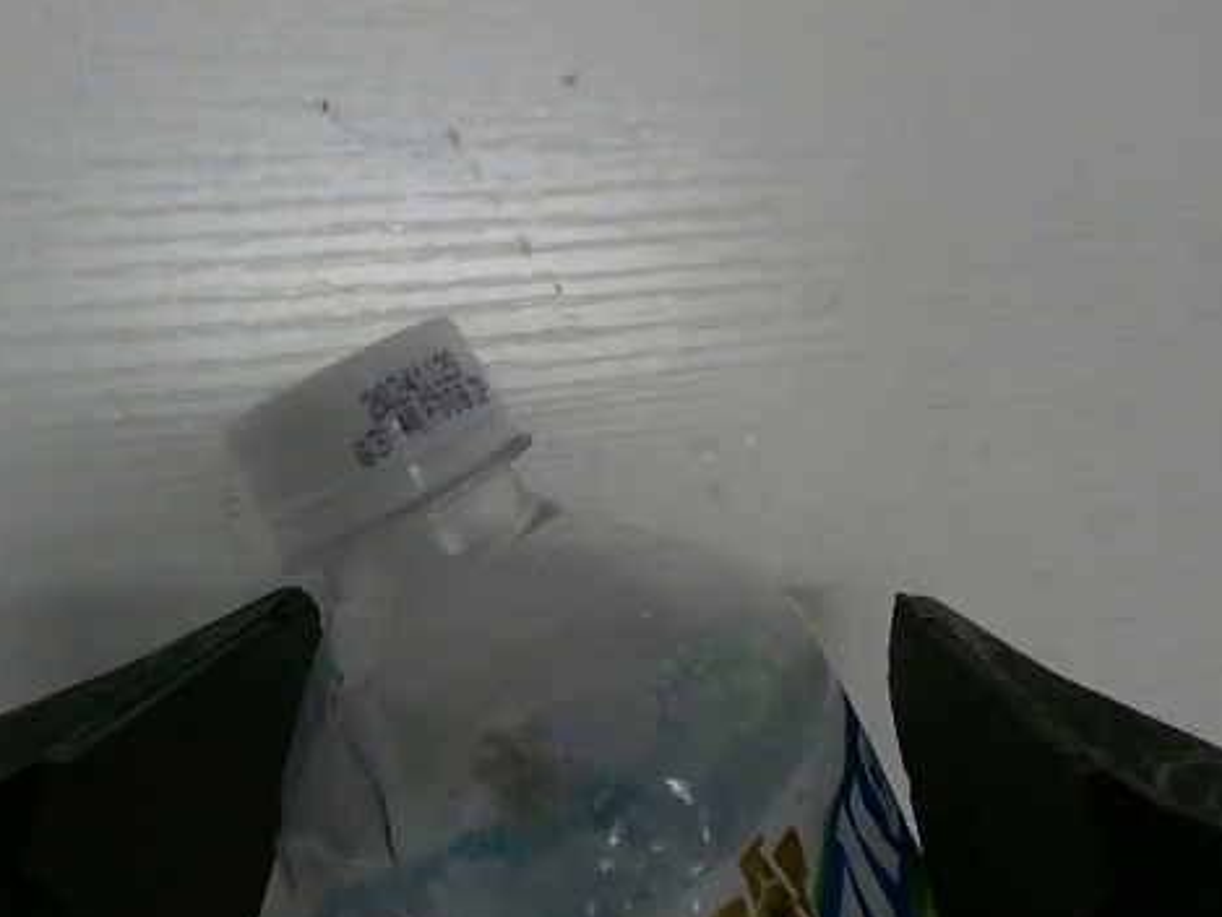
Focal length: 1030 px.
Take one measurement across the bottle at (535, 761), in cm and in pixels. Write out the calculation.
True size ≈ 7.5 cm
Edge pixels: (282, 833), (834, 678)
Apparent size = √((834 - 282)² + (833 - 678)²) = 573 px
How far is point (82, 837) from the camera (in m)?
0.087
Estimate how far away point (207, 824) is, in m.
0.111
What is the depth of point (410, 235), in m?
0.151
